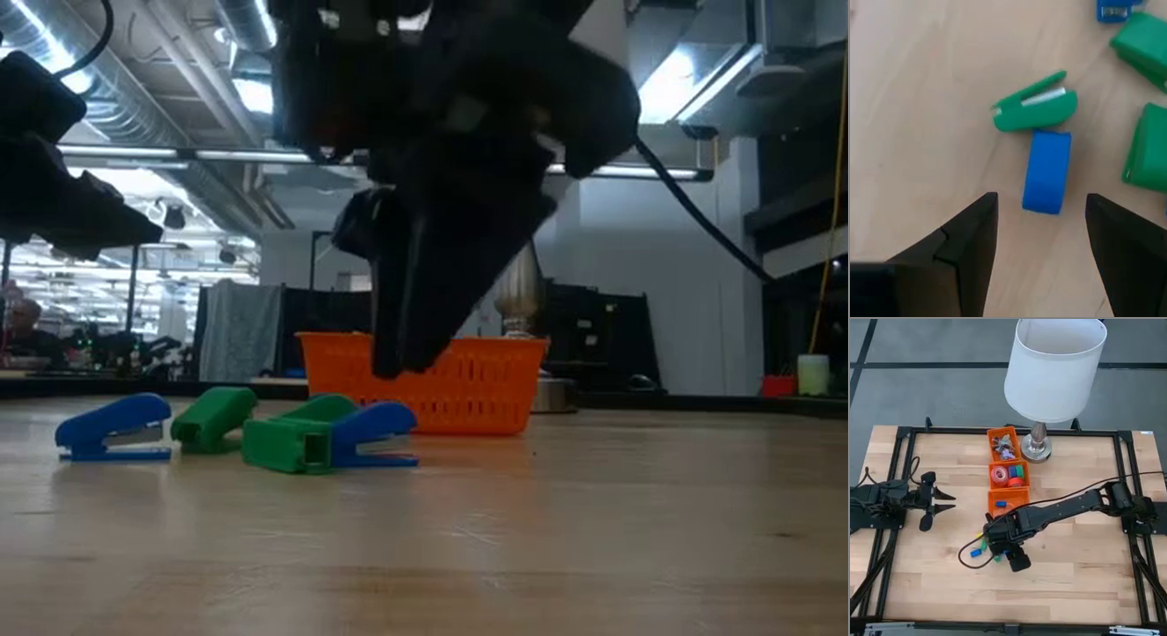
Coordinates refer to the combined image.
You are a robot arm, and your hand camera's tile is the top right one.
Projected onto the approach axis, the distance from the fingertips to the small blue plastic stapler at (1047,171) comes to 2.0 centimetres.
